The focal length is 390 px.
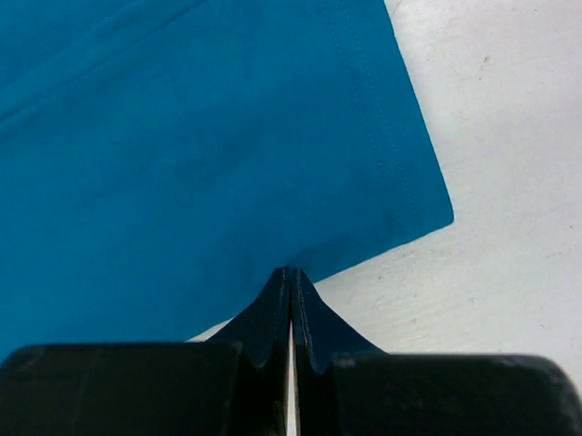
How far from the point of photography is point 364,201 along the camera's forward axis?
160 mm

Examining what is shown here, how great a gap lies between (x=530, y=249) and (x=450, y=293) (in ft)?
0.129

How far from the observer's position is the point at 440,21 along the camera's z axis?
0.473 ft

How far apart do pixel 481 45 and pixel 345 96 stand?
0.054 metres

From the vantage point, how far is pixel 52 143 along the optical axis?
0.494 feet

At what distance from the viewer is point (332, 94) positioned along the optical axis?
0.150 m

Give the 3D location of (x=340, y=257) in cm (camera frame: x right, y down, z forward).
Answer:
(2.1, 1.7, 16.6)

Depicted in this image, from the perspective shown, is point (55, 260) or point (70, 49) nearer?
point (70, 49)

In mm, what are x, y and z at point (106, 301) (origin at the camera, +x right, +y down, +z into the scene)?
(-80, 36, 168)

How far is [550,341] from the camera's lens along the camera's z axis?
0.596 feet

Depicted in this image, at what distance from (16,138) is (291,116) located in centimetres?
10.5

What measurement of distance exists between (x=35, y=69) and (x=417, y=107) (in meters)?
0.142

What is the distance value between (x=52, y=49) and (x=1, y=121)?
0.034 meters

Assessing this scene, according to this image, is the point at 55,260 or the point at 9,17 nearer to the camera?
the point at 9,17

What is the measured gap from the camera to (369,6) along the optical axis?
0.465ft

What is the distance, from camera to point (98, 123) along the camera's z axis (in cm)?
14.9

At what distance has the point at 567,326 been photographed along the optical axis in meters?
0.180

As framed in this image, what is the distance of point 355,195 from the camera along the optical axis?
0.160 m

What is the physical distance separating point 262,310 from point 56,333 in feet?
0.405

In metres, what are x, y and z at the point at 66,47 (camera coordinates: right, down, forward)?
(-0.081, -0.061, 0.142)
